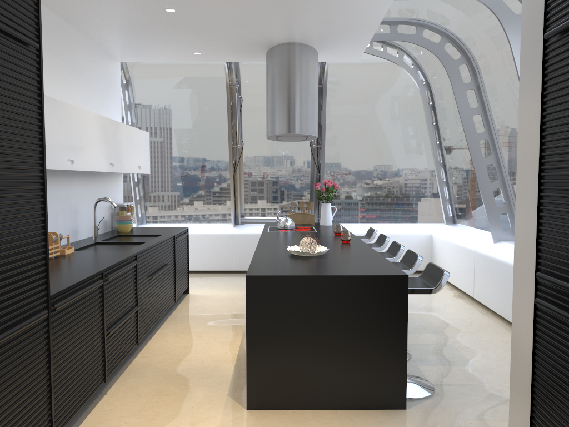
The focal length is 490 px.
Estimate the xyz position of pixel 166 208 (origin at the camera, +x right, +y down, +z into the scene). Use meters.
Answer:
(-1.91, -0.08, 7.98)

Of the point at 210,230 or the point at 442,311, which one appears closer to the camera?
the point at 442,311

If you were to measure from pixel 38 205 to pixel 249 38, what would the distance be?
3.34 meters

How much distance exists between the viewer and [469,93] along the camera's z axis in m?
6.01

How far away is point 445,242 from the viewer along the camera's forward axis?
688cm

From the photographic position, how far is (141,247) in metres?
4.33

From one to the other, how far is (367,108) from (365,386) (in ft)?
16.9

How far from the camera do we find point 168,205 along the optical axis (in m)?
7.96

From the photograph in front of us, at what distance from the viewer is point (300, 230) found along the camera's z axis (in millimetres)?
5751

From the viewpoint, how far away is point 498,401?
3.22 meters

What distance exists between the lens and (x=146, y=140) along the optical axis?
19.7ft

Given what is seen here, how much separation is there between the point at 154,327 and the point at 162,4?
2966 mm

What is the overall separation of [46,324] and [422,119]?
20.7 ft

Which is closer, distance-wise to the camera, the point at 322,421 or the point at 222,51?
the point at 322,421

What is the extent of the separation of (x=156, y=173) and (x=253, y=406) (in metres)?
5.35

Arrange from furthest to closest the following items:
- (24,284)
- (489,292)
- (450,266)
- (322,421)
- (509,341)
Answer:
(450,266) > (489,292) > (509,341) > (322,421) > (24,284)

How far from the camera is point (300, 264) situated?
11.2 feet

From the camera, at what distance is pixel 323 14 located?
435cm

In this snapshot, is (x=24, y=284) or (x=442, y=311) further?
(x=442, y=311)

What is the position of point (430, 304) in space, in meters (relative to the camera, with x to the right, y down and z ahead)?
(1.69, 1.06, 5.72)

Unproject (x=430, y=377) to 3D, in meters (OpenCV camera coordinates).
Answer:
(1.07, 1.20, 3.61)

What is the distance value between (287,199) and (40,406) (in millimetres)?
5761

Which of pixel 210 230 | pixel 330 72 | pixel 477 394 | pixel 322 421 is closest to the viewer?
pixel 322 421
